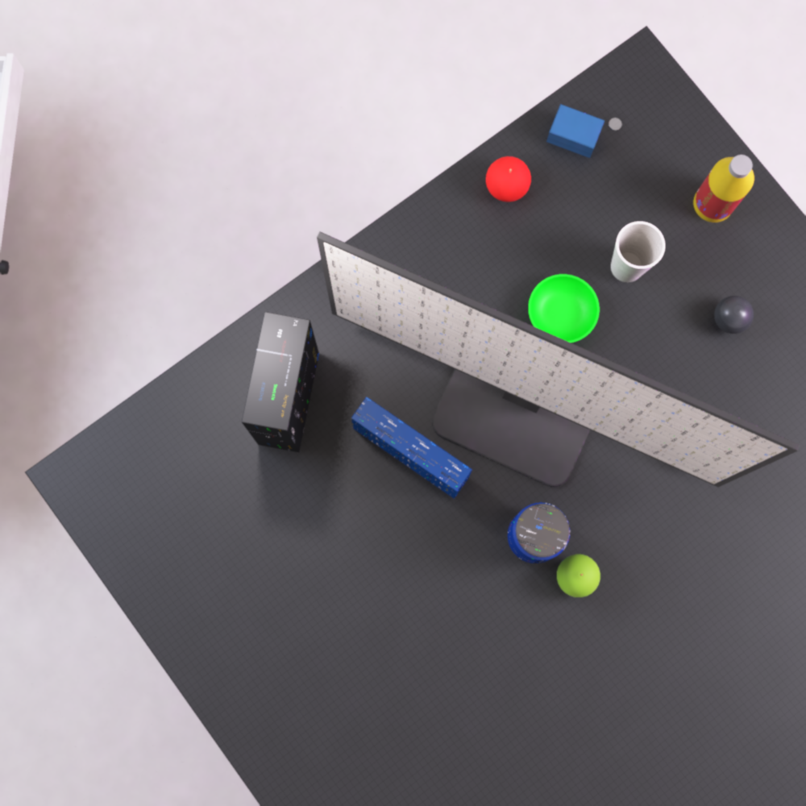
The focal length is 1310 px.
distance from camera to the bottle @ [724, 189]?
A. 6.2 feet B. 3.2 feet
A
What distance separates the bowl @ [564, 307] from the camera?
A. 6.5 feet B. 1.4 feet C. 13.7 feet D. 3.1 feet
A
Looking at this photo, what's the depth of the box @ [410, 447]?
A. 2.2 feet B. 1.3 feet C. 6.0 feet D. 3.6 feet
C
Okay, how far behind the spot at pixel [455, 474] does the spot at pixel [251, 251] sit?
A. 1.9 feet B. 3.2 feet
B
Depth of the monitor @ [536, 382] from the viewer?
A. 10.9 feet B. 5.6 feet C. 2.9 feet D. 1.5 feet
B
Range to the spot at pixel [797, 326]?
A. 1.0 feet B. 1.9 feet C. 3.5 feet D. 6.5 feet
D
